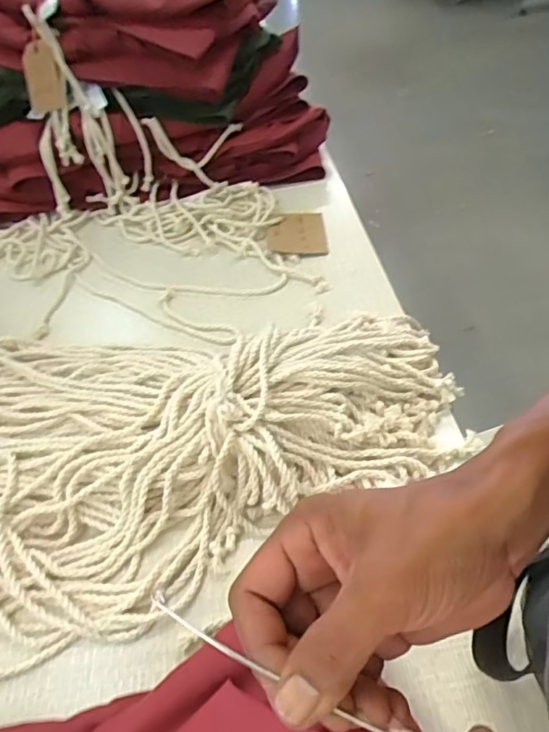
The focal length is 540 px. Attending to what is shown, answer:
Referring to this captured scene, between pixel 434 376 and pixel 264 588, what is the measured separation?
418mm

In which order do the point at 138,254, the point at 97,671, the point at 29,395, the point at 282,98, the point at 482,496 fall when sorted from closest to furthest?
the point at 482,496, the point at 97,671, the point at 29,395, the point at 138,254, the point at 282,98

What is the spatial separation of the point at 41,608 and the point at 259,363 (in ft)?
0.981

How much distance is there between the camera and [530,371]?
1.905 m

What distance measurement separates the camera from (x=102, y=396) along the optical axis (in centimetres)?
59.8

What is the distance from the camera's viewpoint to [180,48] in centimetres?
78.4

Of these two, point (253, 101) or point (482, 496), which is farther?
point (253, 101)

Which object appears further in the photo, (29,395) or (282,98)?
(282,98)

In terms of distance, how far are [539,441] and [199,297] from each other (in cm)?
57.4

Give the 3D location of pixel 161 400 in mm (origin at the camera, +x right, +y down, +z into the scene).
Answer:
(-121, 37, 577)

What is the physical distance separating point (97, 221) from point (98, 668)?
0.693m

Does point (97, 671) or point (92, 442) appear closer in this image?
point (97, 671)

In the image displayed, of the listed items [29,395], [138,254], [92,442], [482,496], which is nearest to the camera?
[482,496]

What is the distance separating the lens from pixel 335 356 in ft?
1.864

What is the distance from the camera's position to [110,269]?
0.817m

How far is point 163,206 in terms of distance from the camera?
87.9cm

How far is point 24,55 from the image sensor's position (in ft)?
2.694

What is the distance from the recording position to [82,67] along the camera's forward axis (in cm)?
84.4

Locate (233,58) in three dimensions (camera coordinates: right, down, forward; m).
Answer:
(-0.065, -0.485, 0.853)

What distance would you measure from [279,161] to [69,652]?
775 millimetres

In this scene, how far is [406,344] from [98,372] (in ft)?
1.170

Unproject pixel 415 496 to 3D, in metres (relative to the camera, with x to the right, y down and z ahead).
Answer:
(0.057, 0.053, 0.221)

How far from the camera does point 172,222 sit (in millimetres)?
863
